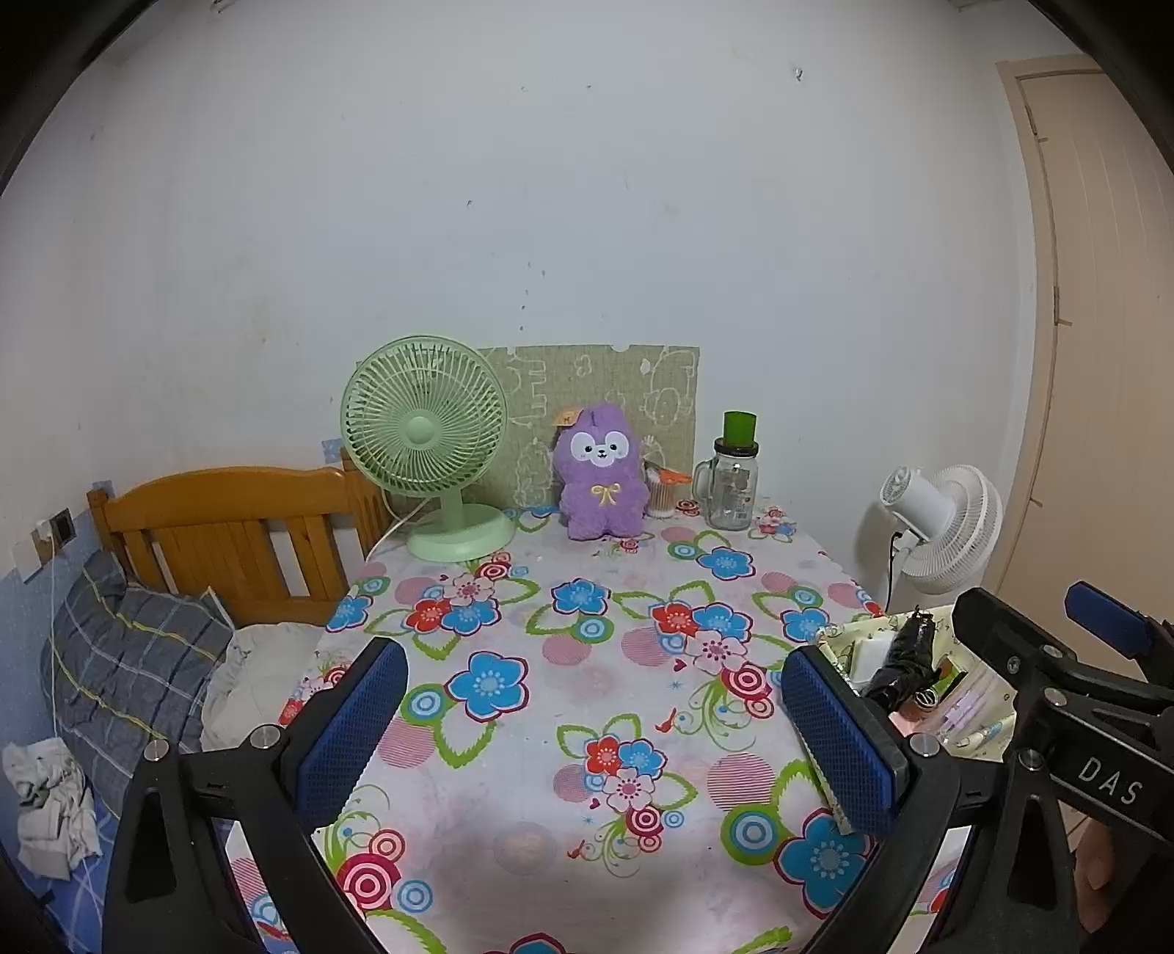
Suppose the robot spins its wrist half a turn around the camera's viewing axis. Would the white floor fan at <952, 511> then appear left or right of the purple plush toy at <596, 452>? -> Left.
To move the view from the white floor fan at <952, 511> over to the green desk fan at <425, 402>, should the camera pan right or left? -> Left.
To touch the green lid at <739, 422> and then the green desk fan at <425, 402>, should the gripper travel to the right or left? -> Left.
